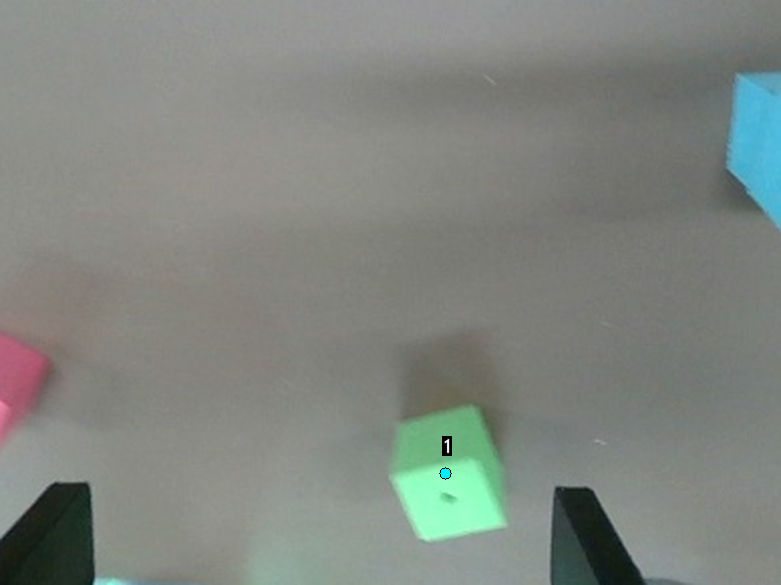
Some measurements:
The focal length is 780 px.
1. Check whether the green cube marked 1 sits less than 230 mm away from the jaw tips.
no
